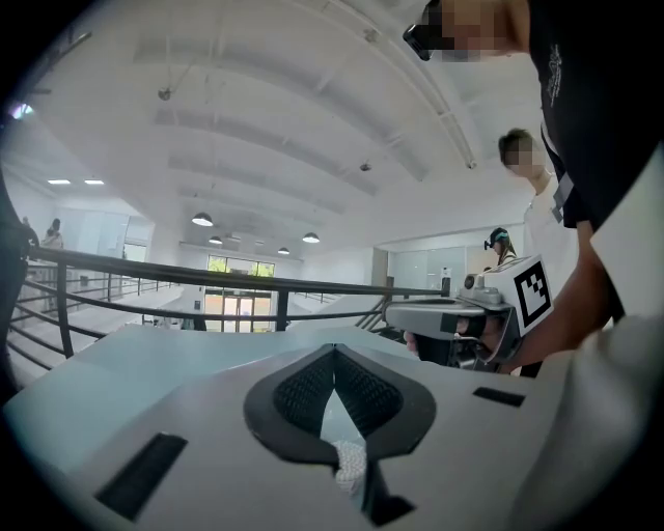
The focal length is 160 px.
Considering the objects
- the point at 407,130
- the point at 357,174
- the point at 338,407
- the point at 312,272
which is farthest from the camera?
the point at 312,272

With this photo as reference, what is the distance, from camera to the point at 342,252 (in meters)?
5.82

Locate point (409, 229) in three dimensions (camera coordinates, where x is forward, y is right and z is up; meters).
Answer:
(3.667, 1.916, 0.860)

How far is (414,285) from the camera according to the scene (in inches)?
203.70

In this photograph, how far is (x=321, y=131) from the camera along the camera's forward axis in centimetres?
269.1

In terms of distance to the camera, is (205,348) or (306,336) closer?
(205,348)

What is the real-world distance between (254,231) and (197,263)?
300.2cm

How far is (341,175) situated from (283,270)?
4951 mm

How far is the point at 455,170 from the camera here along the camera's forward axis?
2.72 meters

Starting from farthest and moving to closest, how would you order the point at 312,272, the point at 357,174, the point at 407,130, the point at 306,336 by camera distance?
1. the point at 312,272
2. the point at 357,174
3. the point at 407,130
4. the point at 306,336

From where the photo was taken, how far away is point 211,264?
600.8 centimetres

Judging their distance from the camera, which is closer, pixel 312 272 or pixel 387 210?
pixel 387 210

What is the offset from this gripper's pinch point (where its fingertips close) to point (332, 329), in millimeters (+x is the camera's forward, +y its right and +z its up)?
(830, -11, -358)

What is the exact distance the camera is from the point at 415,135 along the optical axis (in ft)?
7.73

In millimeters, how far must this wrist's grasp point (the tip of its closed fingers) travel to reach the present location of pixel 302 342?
671

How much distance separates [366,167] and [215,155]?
3.89m

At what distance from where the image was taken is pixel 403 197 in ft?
12.63

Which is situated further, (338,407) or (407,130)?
(407,130)

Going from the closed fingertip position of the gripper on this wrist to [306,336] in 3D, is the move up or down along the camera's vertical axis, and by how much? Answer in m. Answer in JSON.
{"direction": "down", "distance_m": 0.325}

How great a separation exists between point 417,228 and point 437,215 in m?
0.56

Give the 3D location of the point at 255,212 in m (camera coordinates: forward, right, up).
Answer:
(5.291, -2.852, 1.916)

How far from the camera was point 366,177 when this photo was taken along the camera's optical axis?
4.07 meters

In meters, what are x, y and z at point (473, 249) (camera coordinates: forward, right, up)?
(3.791, 4.245, 0.437)

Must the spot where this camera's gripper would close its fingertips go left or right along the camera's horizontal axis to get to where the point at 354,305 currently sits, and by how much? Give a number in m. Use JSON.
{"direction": "right", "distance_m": 0.458}

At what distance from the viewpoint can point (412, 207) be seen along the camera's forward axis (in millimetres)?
3616

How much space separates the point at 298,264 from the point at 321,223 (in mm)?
2302

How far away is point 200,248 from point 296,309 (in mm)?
5209
